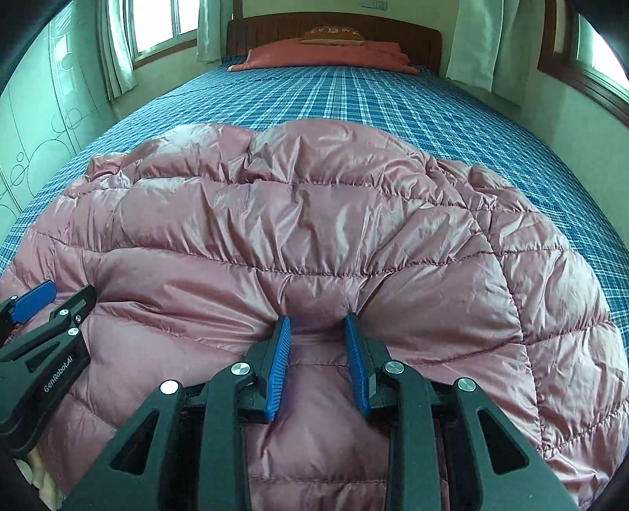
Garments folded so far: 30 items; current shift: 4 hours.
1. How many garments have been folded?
30 items
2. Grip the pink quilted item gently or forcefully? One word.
Gently
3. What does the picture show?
Black gripper jaws with blue pads pinch a shiny pink quilted garment in front of a bed with a blue checked cover.
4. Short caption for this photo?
Gripper holding a pink puffer garment
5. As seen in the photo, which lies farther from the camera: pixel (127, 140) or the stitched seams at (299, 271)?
pixel (127, 140)
